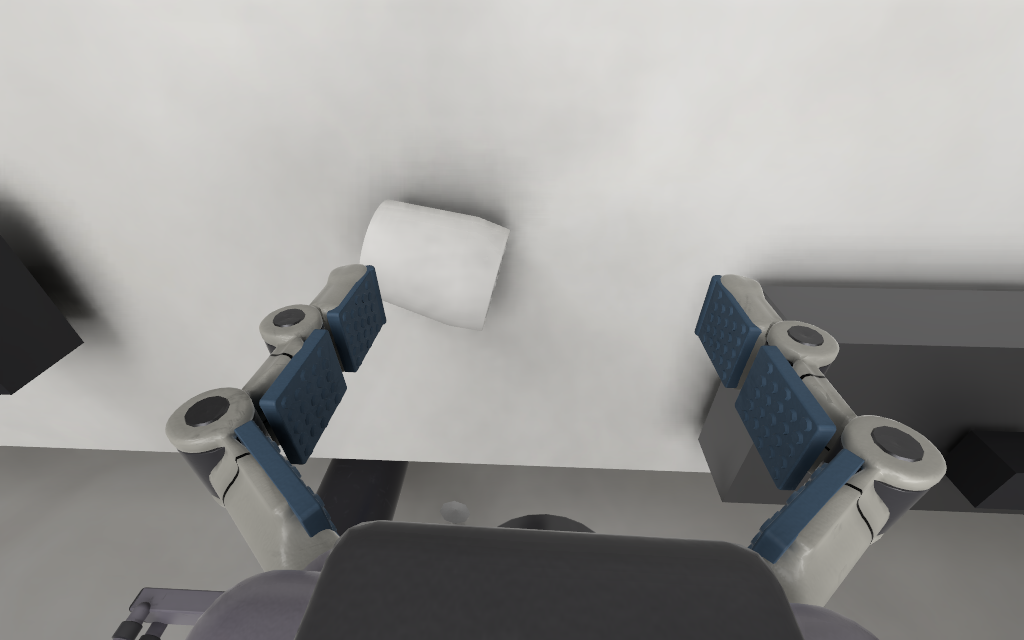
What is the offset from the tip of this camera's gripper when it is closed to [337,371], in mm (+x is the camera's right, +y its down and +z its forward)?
(-57, 22, -26)

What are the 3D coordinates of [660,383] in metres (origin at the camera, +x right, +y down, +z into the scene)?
(0.127, 0.054, 0.357)

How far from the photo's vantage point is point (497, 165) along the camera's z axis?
0.257m

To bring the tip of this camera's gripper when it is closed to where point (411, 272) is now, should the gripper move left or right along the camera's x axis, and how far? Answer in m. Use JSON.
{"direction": "left", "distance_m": 0.064}

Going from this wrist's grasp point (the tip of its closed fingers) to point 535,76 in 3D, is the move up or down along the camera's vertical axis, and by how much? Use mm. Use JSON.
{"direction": "up", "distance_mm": 125}

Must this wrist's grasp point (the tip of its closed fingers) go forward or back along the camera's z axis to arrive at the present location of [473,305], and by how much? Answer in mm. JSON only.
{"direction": "forward", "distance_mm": 96}

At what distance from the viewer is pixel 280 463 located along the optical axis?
0.075 meters

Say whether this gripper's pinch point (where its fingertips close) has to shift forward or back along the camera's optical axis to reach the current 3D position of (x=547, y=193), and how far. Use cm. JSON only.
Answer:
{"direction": "forward", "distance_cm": 12.6}

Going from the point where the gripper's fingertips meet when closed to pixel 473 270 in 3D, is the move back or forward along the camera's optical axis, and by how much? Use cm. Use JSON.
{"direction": "forward", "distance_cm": 8.9}

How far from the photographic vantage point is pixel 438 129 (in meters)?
0.246

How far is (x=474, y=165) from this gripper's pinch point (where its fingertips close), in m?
0.150

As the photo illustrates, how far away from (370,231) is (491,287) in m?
0.073

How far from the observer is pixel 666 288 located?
11.89 inches

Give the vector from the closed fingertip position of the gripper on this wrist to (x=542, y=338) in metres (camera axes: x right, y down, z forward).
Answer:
(0.015, 0.022, 0.195)

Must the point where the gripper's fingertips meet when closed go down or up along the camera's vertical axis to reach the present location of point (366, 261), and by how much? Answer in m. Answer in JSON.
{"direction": "up", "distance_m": 0.025}

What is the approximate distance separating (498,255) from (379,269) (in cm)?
6.7

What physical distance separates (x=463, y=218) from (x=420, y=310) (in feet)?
0.195

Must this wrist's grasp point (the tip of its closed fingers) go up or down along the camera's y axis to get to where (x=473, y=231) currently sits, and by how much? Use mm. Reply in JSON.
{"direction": "up", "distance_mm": 42}

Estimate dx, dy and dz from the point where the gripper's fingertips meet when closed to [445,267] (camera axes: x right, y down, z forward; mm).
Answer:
(-45, -21, 89)

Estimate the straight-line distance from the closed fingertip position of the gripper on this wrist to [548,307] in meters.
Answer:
0.178
